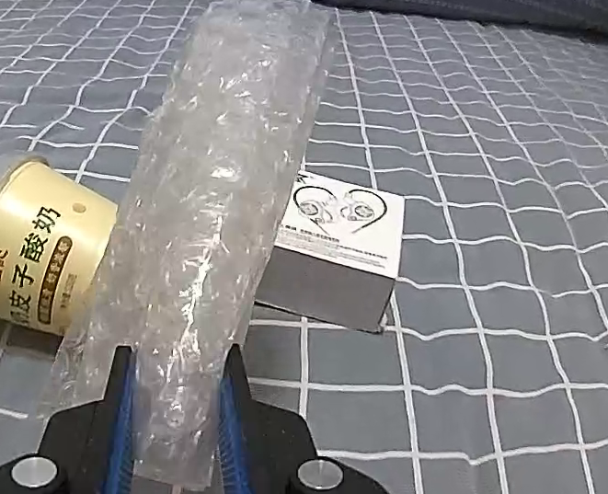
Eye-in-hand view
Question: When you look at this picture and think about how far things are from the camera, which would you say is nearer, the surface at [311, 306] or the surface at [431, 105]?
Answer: the surface at [311, 306]

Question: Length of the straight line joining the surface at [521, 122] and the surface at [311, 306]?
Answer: 34.7 cm

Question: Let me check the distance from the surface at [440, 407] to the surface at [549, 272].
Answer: 14.0 cm

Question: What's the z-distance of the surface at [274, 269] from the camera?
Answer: 27.3 cm

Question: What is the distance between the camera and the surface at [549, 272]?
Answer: 34.2 cm

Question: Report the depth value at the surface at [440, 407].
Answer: 25.5 cm

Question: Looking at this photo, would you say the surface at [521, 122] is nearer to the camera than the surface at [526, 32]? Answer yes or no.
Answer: yes

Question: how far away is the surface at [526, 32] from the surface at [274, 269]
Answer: 70.6 cm

